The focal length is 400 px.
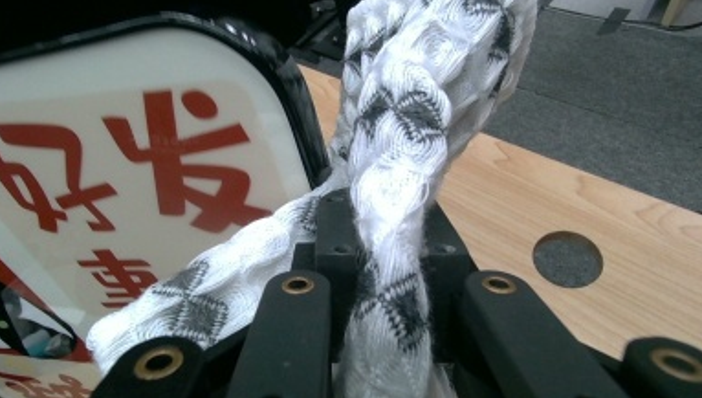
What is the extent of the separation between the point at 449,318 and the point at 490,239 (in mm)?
284

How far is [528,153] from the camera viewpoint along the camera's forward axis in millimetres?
383

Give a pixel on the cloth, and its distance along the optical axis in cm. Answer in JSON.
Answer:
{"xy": [422, 92], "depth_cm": 8.5}

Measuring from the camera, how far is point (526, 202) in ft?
1.168

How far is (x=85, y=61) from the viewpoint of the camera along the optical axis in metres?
0.099

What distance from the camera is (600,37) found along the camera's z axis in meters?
1.288

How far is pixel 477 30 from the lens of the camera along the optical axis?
0.289 ft

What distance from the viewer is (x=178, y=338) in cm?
6.1

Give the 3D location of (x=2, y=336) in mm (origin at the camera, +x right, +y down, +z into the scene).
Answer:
(-195, 77, 216)

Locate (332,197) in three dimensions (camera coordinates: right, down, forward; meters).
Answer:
(-0.004, 0.000, 0.095)

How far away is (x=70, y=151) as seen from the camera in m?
0.119

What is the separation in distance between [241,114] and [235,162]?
16mm

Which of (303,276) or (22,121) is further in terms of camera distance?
(22,121)

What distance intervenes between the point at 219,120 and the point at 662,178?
3.914 feet

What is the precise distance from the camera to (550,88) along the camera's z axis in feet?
4.035

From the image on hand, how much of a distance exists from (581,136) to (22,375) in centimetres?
124.2

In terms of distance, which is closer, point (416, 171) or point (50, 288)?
point (416, 171)

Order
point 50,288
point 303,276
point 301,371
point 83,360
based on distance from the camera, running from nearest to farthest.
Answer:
point 301,371
point 303,276
point 50,288
point 83,360
